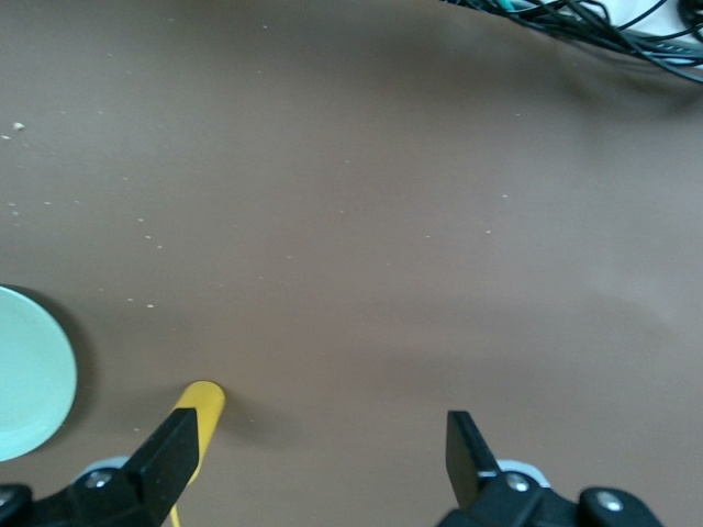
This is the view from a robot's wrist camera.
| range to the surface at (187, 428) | 14.0 cm |
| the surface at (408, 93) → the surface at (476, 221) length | 16.3 cm |
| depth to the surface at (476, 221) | 49.5 cm |
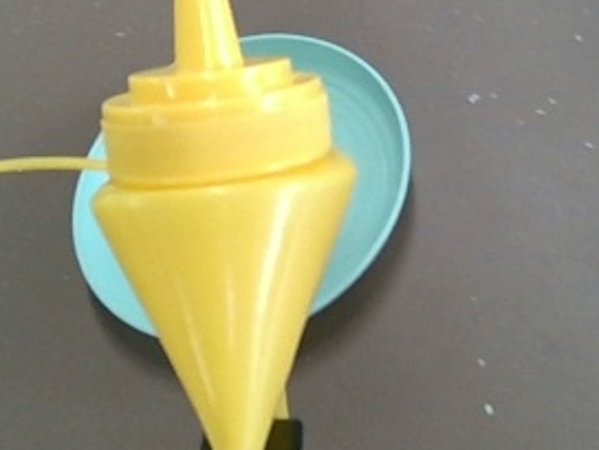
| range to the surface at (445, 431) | 40.4 cm |
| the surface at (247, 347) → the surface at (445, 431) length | 28.3 cm |
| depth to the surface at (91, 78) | 58.5 cm |
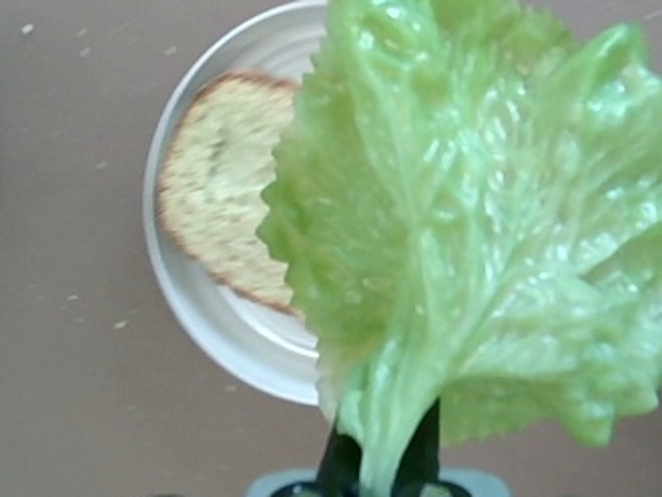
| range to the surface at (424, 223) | 14.1 cm |
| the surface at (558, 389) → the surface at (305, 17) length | 28.0 cm |
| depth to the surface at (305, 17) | 38.0 cm |
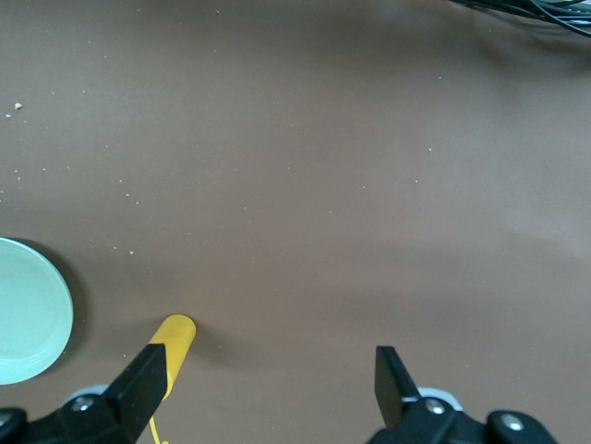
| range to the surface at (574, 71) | 47.6 cm |
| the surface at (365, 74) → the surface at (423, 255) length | 25.6 cm |
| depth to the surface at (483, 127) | 47.8 cm |
